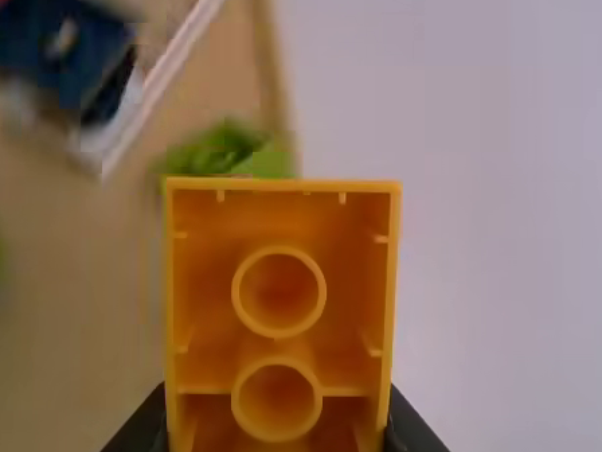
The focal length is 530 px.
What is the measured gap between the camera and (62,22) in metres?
0.137

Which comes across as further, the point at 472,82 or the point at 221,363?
the point at 472,82

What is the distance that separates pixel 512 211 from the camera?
210 millimetres

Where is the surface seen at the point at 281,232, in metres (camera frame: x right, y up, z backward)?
(-0.003, -0.001, -0.080)

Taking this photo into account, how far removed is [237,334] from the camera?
0.083 metres

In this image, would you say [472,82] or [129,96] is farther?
[472,82]

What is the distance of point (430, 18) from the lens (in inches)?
8.37

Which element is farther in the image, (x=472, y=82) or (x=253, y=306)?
(x=472, y=82)

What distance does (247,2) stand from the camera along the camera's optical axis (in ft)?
0.622

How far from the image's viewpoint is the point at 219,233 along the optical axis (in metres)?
0.079

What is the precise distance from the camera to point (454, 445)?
18.9 centimetres

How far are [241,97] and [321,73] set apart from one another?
3.3cm

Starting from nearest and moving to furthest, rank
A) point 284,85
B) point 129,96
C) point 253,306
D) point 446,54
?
point 253,306, point 129,96, point 284,85, point 446,54

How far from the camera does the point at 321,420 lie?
0.084 metres

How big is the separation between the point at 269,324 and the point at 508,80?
0.183 metres

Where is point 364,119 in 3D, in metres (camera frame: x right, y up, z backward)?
(0.024, 0.040, -0.198)

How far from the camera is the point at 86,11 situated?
0.138 meters

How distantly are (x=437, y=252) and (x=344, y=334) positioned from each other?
12.2 cm

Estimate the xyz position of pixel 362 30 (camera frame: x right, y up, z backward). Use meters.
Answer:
(0.023, 0.075, -0.203)

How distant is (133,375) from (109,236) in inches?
1.76

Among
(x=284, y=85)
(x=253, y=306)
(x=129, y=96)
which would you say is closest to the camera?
(x=253, y=306)

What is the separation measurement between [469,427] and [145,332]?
119mm
